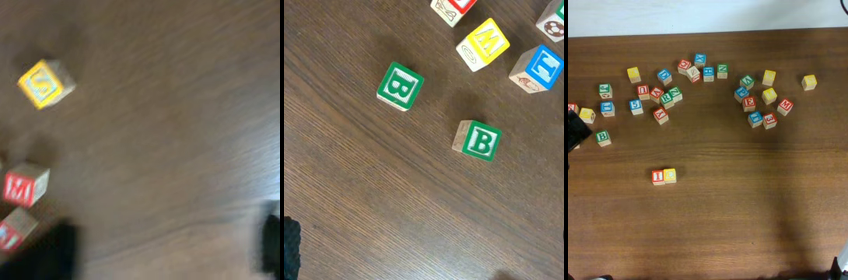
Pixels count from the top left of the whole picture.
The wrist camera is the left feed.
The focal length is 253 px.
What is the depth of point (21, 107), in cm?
25.8
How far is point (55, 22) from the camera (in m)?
0.232
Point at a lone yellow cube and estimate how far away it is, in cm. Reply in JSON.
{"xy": [44, 84], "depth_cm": 21.8}
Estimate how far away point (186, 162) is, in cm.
26.2
